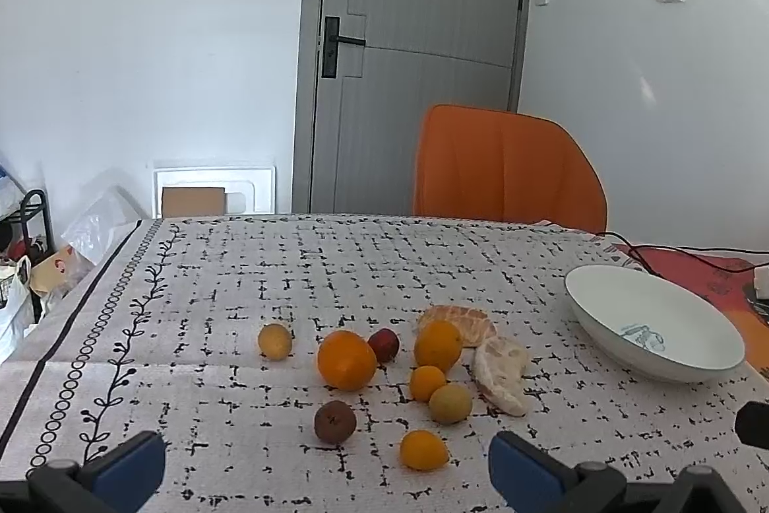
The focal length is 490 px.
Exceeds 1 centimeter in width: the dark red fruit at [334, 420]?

Yes.

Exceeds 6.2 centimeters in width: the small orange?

No.

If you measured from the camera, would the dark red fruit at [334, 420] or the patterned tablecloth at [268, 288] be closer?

The dark red fruit.

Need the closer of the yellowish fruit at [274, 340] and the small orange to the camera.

The small orange.

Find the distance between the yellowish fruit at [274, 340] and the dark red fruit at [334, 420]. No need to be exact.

Approximately 10 centimeters.

